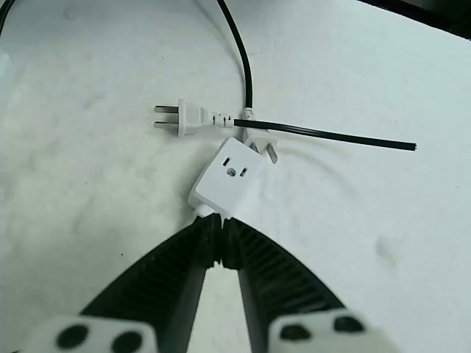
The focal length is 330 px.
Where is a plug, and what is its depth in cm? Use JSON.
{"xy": [219, 190], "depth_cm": 21.2}
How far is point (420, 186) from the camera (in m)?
0.285
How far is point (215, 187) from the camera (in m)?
0.212
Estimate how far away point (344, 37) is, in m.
0.369
